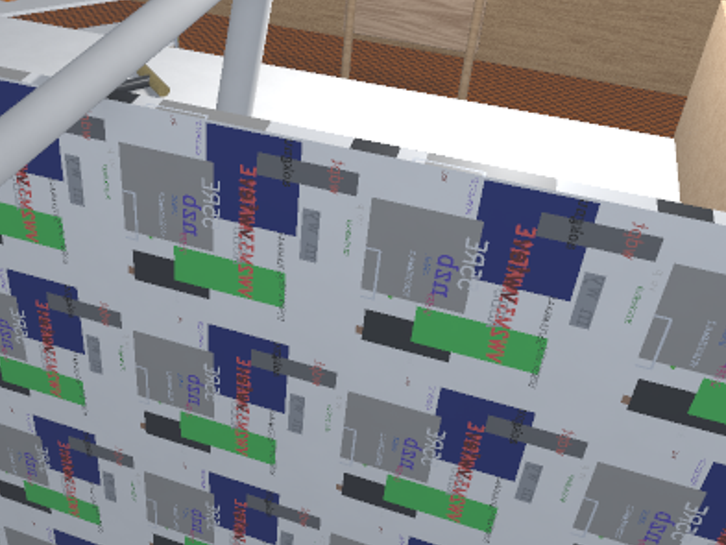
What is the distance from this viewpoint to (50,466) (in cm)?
120.9

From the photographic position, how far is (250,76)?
1017 mm

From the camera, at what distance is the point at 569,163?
5.294ft

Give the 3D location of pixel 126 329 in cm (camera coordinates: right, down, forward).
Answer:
(-27.5, 6.7, 98.9)

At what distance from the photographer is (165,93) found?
1667mm

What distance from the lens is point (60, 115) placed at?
730 millimetres

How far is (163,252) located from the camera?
898 millimetres

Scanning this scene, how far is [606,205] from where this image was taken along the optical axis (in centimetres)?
74.0

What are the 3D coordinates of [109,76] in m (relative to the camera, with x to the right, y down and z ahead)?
(-0.236, -0.183, 0.771)

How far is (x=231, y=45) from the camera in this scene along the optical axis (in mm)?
999

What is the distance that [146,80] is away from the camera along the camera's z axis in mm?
1675

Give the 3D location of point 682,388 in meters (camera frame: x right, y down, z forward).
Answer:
(0.286, 0.102, 0.840)
